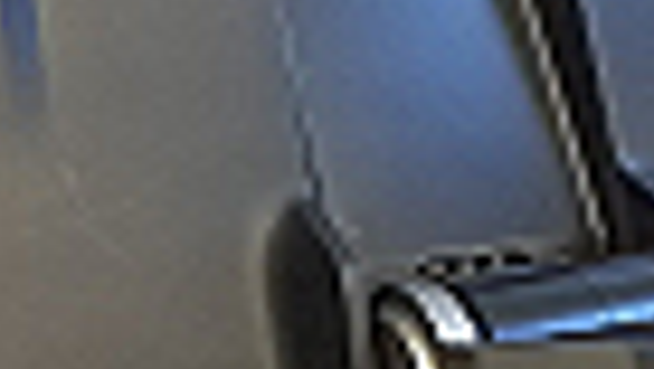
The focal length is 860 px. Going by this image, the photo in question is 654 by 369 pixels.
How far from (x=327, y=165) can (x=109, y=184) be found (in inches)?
4.85

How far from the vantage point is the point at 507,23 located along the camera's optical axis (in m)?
0.558

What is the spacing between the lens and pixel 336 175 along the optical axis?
0.481 meters

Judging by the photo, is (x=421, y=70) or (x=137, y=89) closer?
(x=137, y=89)

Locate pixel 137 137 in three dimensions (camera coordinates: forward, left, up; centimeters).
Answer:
(42.4, 9.1, 2.2)

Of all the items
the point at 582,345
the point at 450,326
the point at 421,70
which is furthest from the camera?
the point at 421,70

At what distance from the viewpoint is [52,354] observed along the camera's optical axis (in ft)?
1.273

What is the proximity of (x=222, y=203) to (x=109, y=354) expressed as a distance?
9.1 centimetres

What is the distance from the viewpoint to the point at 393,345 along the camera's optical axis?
0.376 meters

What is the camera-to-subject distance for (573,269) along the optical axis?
1.291 ft

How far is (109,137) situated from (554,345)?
0.763 feet

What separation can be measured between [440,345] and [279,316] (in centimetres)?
9.1

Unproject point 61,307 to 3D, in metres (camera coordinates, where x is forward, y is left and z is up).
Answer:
(0.394, 0.121, -0.057)

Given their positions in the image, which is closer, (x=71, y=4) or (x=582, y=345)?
(x=582, y=345)

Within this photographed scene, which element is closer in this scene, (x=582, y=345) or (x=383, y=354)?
(x=582, y=345)

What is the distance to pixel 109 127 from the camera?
1.385ft

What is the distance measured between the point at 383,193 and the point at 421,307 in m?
0.129

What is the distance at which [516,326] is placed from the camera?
358mm

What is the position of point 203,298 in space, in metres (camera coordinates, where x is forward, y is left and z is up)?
(0.410, 0.059, -0.055)

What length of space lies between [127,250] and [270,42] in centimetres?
13.2

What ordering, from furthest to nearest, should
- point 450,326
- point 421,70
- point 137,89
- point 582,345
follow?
1. point 421,70
2. point 137,89
3. point 450,326
4. point 582,345

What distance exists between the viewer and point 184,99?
43.6cm

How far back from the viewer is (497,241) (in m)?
0.501
